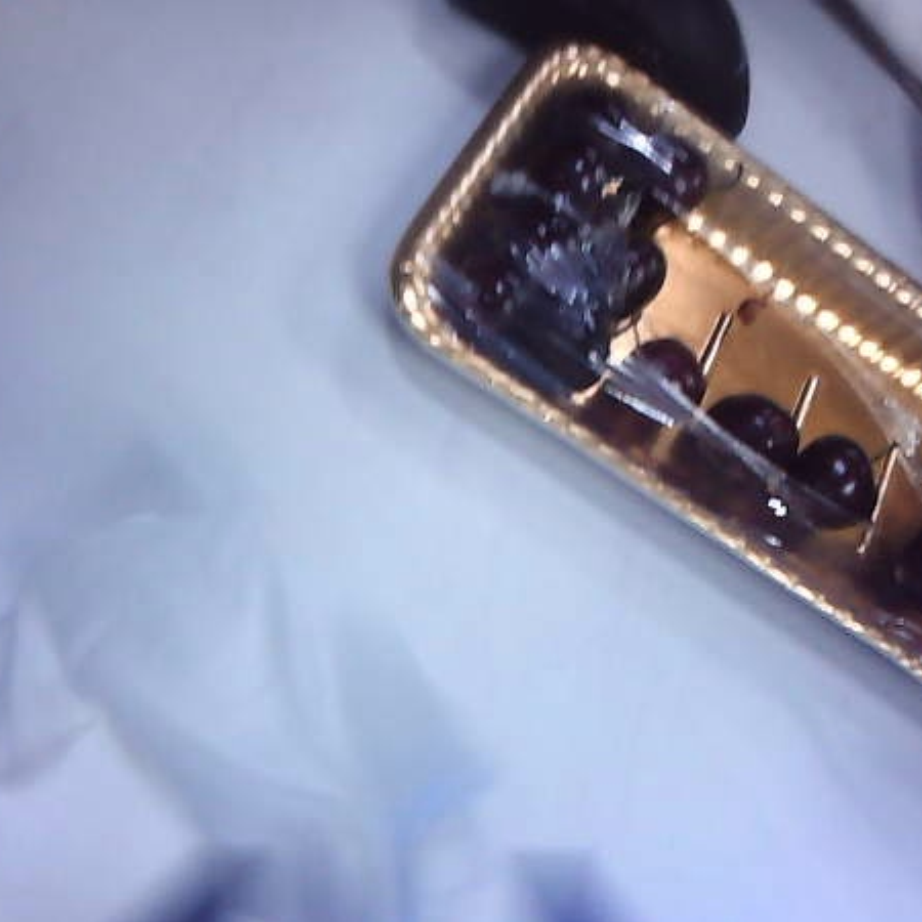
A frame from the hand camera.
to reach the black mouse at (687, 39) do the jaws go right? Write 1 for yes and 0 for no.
1
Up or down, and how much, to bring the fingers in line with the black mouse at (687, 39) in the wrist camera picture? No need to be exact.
up by 6 cm
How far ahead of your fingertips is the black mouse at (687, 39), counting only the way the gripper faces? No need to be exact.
28 cm
